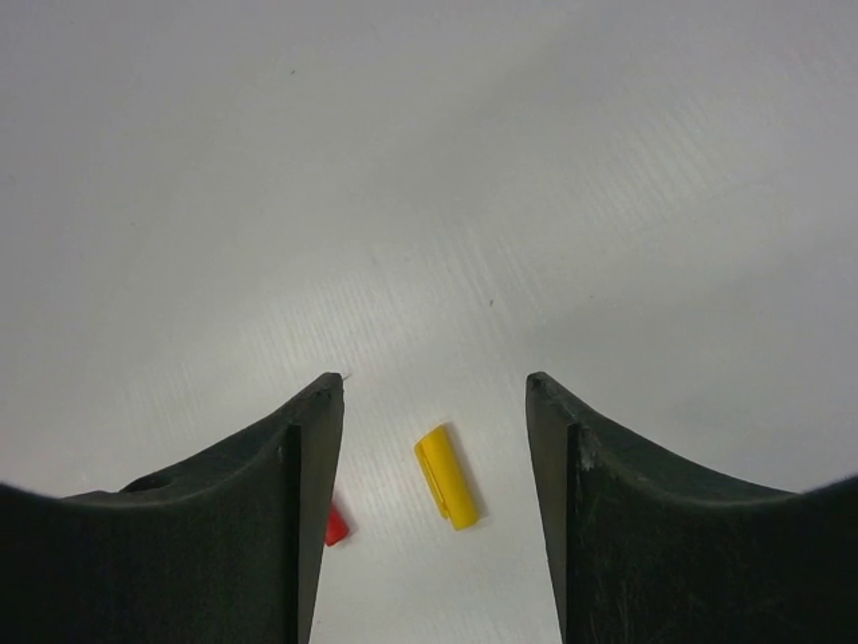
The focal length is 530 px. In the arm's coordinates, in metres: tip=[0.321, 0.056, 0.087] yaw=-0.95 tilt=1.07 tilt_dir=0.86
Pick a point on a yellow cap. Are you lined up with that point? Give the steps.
Yellow cap: at (447, 475)
Where the gripper would land if lowered vertically: (508, 388)
Error right in the image ≈ -0.026 m
Error up in the image ≈ -0.036 m
Image right, in the arm's axes = (cos(yaw), sin(yaw)) = (cos(-0.95), sin(-0.95)) = (0.582, -0.813)
Image up, in the arm's axes = (-sin(yaw), cos(yaw)) = (0.813, 0.582)
Move = error right × image right + error up × image up = -0.026 × (0.582, -0.813) + (-0.036) × (0.813, 0.582) = (-0.044, 0.000) m
Goal = tip + move = (0.321, 0.056) + (-0.044, 0.000) = (0.277, 0.056) m
Distance to move = √((-0.044)² + 0.000²) = 0.044 m
Lined up (within 0.02 m)? 0.044 ≥ 0.02, so no
